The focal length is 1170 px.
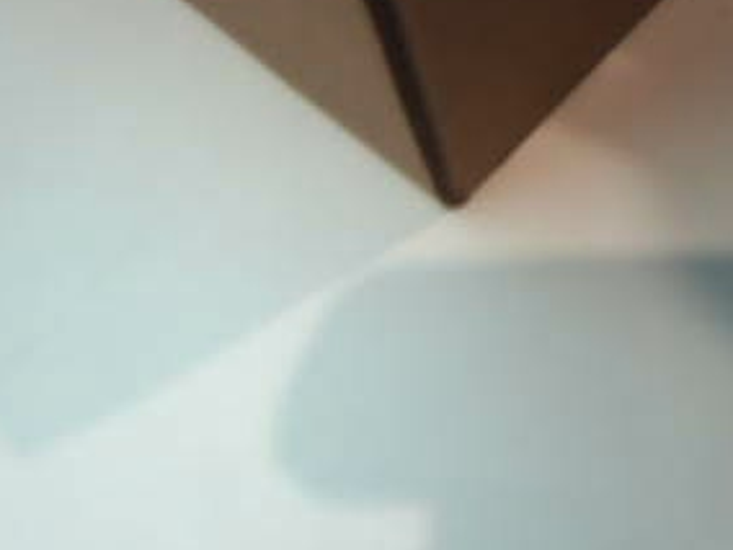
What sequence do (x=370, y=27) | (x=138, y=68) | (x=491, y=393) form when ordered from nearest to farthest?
(x=370, y=27) → (x=491, y=393) → (x=138, y=68)

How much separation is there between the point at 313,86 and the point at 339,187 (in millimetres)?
12

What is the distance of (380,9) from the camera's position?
3.73 inches

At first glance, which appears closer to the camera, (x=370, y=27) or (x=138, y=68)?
(x=370, y=27)

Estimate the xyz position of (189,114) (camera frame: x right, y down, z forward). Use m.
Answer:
(-0.021, -0.019, 0.142)

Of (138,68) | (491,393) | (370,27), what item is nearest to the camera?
(370,27)

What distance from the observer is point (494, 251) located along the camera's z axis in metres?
0.127

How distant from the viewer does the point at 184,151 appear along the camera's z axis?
14.0cm

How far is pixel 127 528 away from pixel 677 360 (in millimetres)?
59

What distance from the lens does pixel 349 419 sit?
0.123m

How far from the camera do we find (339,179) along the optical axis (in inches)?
5.29

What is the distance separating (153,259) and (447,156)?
3.9cm

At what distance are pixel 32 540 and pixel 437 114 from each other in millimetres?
62

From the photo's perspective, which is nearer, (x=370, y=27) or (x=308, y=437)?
(x=370, y=27)

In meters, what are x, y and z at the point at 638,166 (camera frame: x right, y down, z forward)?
(0.030, -0.012, 0.127)

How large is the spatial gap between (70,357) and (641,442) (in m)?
0.063

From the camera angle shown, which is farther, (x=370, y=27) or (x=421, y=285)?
(x=421, y=285)

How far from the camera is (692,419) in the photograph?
115mm

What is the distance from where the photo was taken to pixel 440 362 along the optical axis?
12.3cm

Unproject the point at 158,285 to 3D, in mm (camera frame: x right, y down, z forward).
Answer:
(-24, 1, 134)

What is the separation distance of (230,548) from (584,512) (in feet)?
0.118

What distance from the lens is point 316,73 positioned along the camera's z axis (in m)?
0.125

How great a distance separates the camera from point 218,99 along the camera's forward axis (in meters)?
0.142
